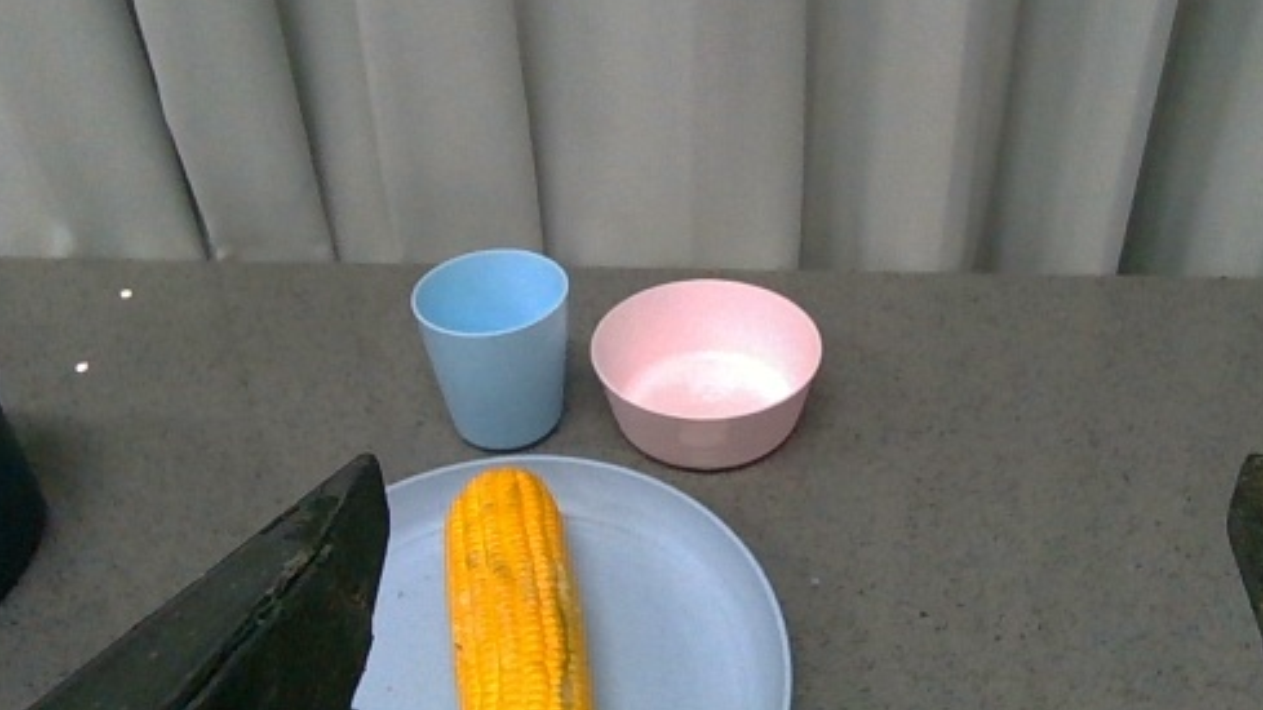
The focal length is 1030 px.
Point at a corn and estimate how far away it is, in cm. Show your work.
Pixel: (517, 646)
Opposite edges: (456, 667), (587, 650)
Size in pixels = √((587 - 456)² + (667 - 650)²) = 132 px
Actual size ≈ 4.8 cm
Distance from the camera = focal length × actual size / size in pixels = 1030 × 4.8 / 132 = 37.5 cm
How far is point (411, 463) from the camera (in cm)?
52.6
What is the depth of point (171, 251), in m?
0.700
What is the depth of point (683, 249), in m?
0.680
